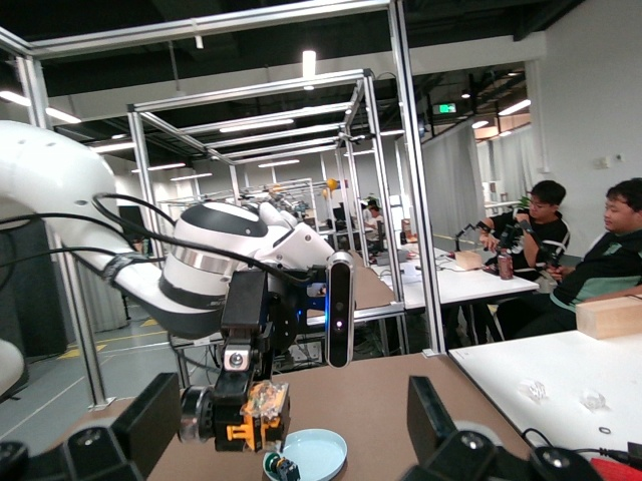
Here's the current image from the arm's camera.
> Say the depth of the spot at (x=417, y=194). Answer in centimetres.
125.0
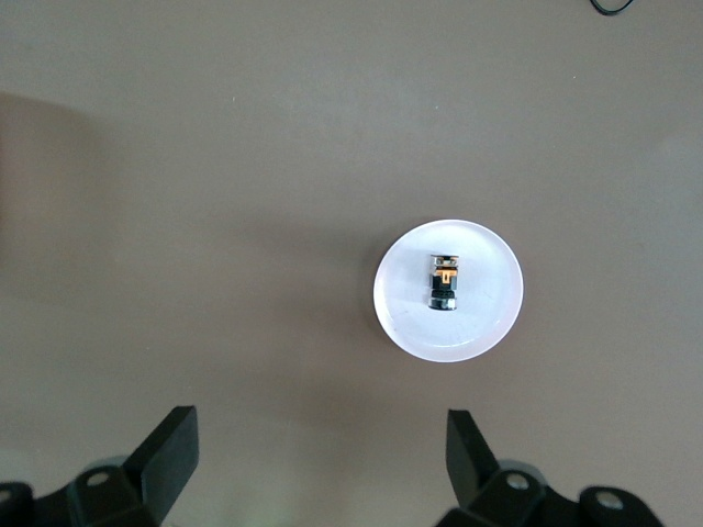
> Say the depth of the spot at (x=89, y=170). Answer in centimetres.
53.1
